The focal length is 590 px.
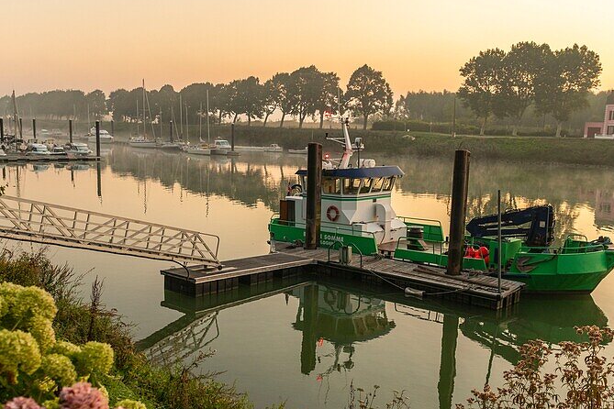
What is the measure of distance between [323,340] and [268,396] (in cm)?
420

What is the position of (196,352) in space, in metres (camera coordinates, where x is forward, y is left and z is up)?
(14.20, 2.70, -3.63)

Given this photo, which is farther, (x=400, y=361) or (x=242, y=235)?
(x=242, y=235)

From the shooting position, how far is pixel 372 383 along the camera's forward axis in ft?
40.9

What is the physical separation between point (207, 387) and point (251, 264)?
34.5ft

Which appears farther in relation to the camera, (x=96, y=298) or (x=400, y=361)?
(x=400, y=361)

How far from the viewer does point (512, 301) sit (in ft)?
59.6

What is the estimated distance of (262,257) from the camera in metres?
21.9

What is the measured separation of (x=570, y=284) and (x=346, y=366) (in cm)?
954

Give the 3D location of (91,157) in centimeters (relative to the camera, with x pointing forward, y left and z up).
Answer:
(7897, 2880, 622)

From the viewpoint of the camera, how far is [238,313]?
57.5ft

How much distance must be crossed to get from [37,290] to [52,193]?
153 feet

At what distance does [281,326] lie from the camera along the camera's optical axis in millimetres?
16477

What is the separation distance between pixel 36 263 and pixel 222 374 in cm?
588

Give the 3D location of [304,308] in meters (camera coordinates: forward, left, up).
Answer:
(18.35, 0.10, -3.26)

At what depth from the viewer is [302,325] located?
16.7m

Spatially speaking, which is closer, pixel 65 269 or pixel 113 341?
pixel 113 341

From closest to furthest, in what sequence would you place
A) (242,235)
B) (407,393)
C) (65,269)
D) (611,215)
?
(407,393) < (65,269) < (242,235) < (611,215)

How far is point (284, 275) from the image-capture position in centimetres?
2096

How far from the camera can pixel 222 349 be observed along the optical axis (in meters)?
14.3

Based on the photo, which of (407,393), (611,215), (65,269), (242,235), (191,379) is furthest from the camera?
(611,215)

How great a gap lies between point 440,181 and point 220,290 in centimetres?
4656

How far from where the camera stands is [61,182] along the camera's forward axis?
54.6 m
